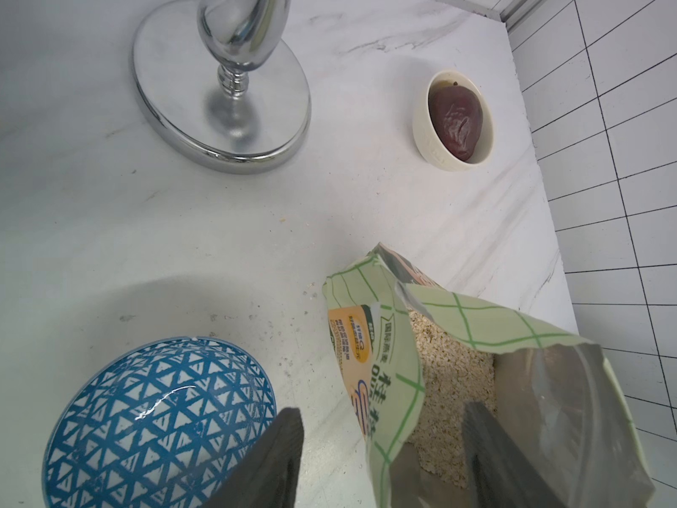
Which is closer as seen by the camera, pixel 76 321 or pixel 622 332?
pixel 76 321

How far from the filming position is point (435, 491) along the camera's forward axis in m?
0.077

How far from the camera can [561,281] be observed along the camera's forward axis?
1.593ft

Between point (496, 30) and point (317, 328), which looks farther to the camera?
point (496, 30)

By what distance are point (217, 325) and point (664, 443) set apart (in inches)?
28.63

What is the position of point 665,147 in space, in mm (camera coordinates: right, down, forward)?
(466, -143, 358)

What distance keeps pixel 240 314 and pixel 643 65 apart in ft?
1.988

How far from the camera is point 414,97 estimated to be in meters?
0.377

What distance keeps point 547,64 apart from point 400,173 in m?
0.369

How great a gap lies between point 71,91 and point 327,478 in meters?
0.370

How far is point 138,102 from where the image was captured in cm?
25.2

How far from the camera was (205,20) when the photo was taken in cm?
20.4

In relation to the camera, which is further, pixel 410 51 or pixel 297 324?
pixel 410 51

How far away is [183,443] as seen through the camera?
19.8 centimetres

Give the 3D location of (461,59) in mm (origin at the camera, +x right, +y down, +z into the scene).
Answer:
(194, -286, 431)

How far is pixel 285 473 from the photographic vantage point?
0.268 ft

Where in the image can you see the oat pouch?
[500,328]

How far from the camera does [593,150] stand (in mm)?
431
